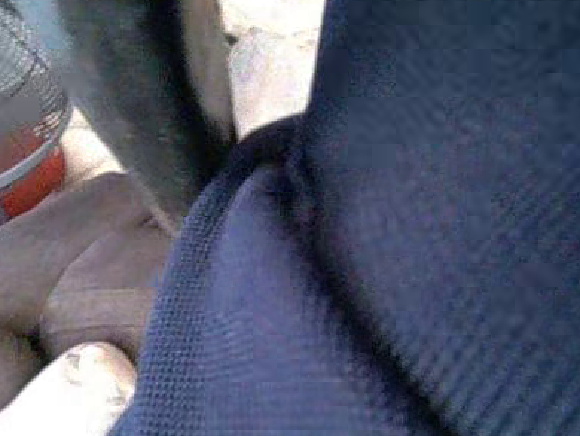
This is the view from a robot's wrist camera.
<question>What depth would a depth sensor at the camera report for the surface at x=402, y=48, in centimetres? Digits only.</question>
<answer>6.2</answer>
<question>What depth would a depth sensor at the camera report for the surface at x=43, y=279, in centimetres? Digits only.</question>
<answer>68.4</answer>
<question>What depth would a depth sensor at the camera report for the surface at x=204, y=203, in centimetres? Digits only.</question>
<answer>7.7</answer>
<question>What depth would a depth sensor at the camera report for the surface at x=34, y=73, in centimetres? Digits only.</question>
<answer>62.5</answer>
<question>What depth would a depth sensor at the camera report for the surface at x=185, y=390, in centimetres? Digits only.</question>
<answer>7.0</answer>
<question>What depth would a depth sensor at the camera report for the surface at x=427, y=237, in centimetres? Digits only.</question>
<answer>5.6</answer>
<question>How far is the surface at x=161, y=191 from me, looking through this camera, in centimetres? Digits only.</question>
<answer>8.3</answer>
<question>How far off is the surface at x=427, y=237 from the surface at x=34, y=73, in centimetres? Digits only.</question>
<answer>64.2</answer>
